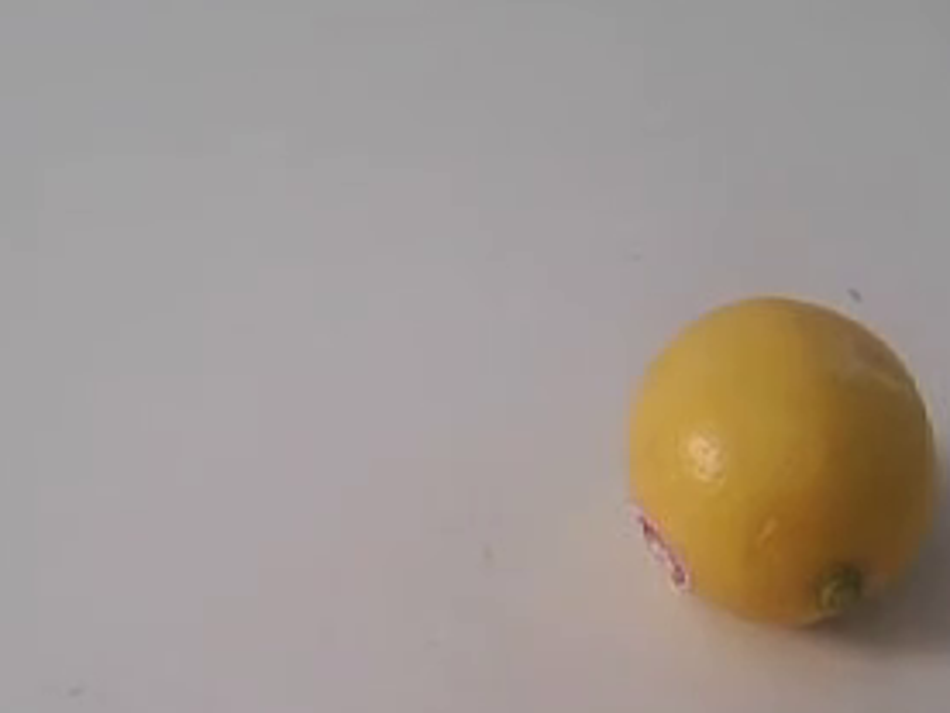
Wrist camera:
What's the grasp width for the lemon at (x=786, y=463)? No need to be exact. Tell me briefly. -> That'd be about 53mm.
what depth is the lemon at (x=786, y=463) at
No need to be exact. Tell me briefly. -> Approximately 287mm.
